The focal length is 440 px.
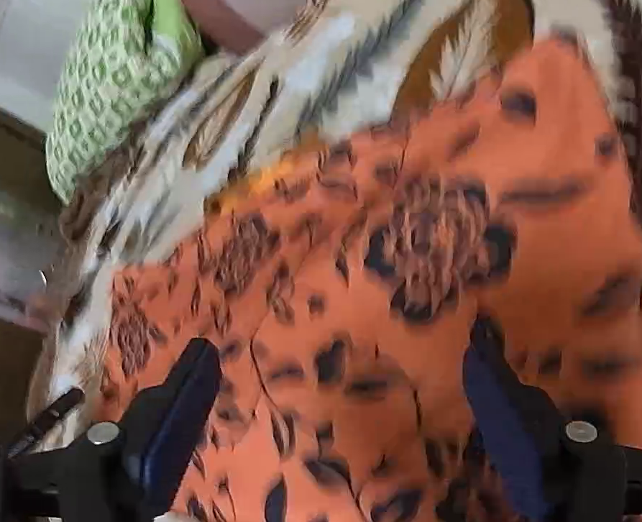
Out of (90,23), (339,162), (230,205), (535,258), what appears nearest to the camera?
(535,258)

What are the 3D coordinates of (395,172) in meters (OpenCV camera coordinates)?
(0.043, -0.051, 0.249)

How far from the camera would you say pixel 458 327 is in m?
0.180

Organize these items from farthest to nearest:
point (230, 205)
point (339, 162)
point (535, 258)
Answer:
point (230, 205), point (339, 162), point (535, 258)

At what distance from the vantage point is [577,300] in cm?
14.6

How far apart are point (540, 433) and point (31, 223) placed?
4.647 ft

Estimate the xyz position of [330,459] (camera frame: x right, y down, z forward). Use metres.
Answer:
(0.004, 0.094, 0.196)

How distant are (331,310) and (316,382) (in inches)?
1.51

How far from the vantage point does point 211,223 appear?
1.311 feet

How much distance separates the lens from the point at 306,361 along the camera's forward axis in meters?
0.228

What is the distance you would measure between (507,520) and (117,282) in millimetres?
470

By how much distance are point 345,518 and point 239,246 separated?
22.1 centimetres

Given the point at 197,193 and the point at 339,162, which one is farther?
the point at 197,193

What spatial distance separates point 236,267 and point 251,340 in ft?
0.262

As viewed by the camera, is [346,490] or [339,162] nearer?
[346,490]

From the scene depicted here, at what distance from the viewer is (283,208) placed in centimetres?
32.0

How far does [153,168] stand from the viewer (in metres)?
0.625

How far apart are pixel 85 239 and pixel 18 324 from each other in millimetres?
548

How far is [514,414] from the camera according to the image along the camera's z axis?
0.081 metres

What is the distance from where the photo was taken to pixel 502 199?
187mm

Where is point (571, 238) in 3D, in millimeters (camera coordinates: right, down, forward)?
(99, -7, 156)

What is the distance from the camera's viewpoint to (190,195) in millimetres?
510

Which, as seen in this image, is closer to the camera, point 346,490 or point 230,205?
point 346,490
